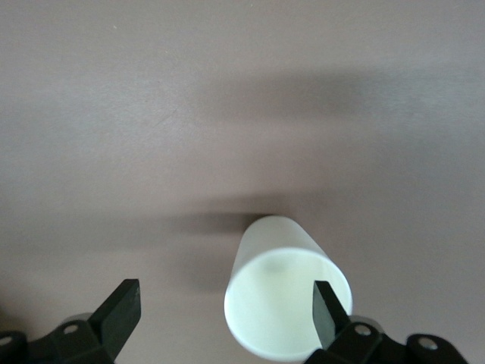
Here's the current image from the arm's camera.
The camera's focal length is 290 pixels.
What vertical correction in the tool frame aligns the tool tip with the cup @ (276, 322)?
(1) up: 2.9 cm
(2) down: 2.9 cm
(2) down: 2.9 cm
Estimate the left/right move needed to align the gripper with the cup @ (276, 322).
(1) right: 3.1 cm
(2) left: 3.1 cm
(1) right: 3.1 cm
depth of the cup @ (276, 322)
(1) 3.3 cm
(2) 5.9 cm
(3) 10.6 cm
(4) 18.9 cm
(4) 18.9 cm
